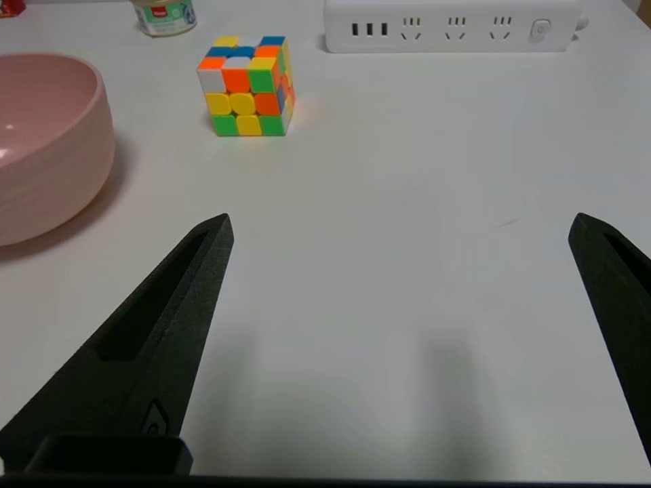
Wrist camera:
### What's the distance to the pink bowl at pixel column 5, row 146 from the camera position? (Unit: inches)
Depth: 13.4 in.

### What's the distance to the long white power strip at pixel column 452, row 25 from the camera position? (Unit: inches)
Depth: 16.1 in.

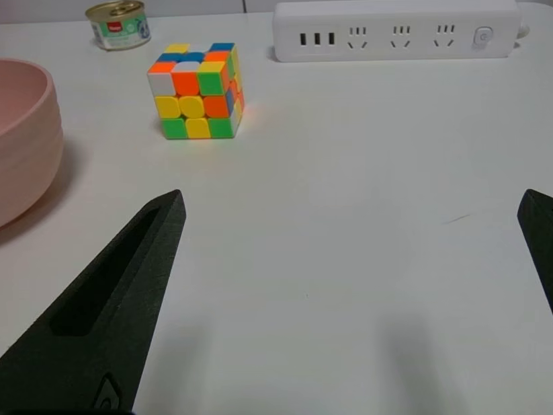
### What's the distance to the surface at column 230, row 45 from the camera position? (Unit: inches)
Depth: 13.8 in.

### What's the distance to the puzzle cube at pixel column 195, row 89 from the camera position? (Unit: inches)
Depth: 13.0 in.

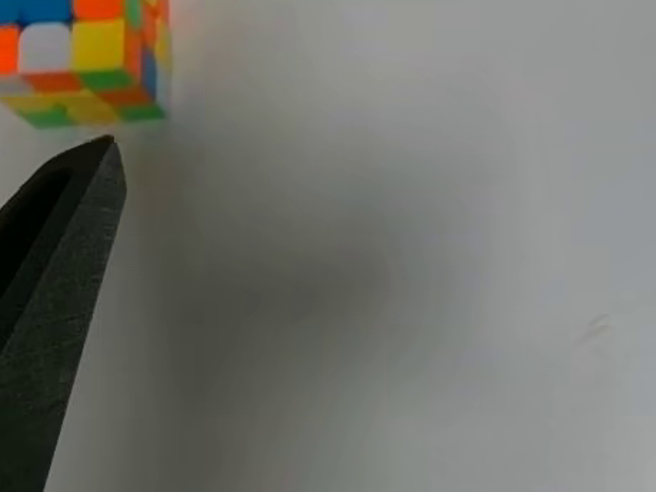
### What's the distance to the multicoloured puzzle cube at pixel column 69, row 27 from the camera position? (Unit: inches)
Depth: 12.5 in.

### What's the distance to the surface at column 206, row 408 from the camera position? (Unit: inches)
Depth: 13.7 in.

